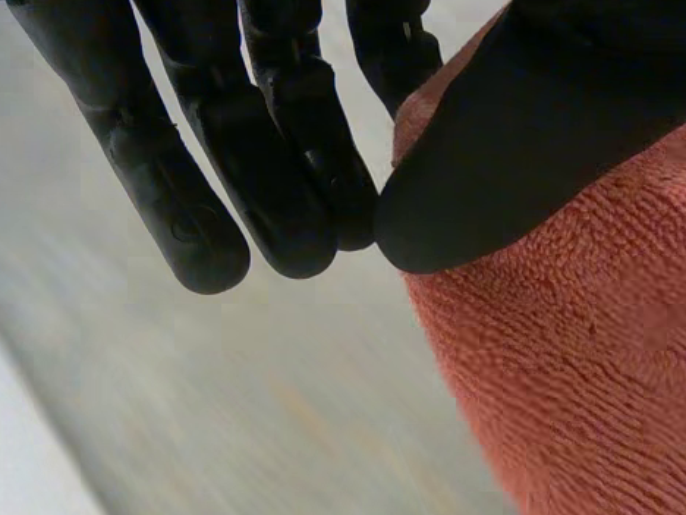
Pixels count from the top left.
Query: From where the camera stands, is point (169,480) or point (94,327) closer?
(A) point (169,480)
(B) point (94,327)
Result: A
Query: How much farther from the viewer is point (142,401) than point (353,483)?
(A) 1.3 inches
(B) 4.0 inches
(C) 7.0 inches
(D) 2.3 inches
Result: B
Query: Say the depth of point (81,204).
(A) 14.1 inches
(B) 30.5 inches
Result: B
